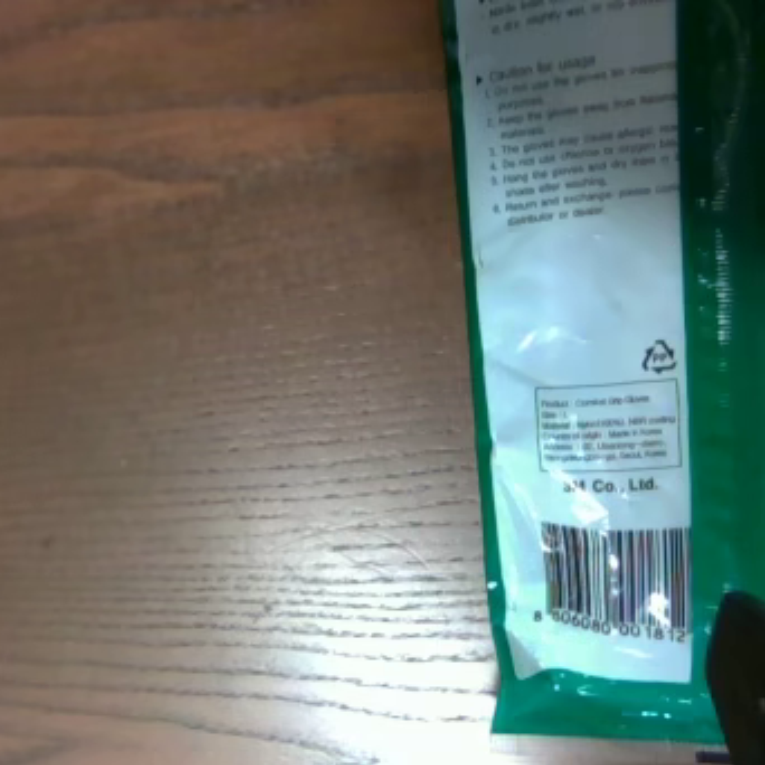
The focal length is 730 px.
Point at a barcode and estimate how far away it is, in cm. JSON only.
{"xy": [616, 571], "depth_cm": 19.0}
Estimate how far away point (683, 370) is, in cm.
17.6
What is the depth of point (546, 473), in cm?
19.1
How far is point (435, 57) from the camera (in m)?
0.191
